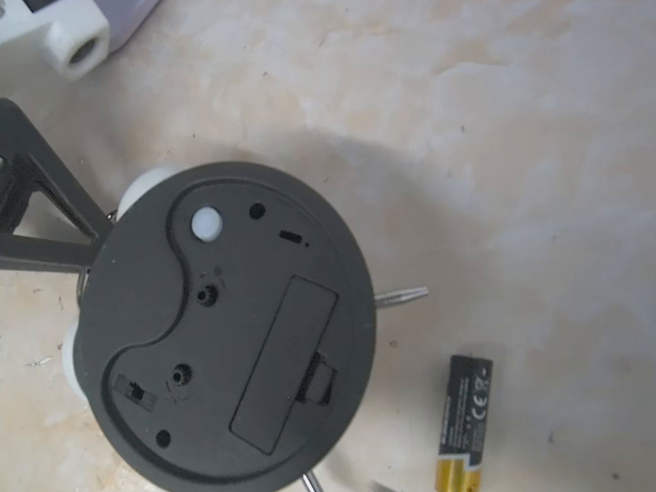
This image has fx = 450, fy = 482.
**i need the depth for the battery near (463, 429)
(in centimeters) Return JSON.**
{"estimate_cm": 17.5}

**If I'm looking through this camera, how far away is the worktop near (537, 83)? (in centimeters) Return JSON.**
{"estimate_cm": 21.2}

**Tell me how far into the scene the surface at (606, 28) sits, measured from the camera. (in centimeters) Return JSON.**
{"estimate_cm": 21.2}

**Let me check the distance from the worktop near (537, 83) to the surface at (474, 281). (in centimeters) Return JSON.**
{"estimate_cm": 7.6}

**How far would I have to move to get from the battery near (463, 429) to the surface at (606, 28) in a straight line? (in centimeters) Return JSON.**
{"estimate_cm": 14.9}

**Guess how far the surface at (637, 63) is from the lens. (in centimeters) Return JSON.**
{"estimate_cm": 20.7}

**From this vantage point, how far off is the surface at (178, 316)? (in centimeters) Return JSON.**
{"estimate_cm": 14.9}

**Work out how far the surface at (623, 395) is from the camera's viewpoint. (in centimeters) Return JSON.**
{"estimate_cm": 18.2}

